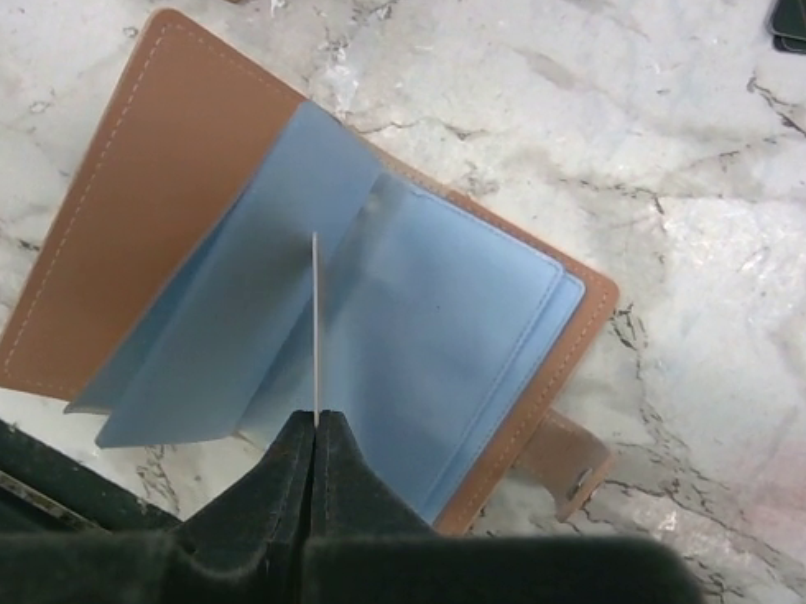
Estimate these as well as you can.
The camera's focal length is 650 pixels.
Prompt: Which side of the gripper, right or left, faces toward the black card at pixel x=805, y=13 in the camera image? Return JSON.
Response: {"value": "right"}

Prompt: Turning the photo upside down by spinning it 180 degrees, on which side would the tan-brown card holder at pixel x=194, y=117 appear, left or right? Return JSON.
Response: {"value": "right"}

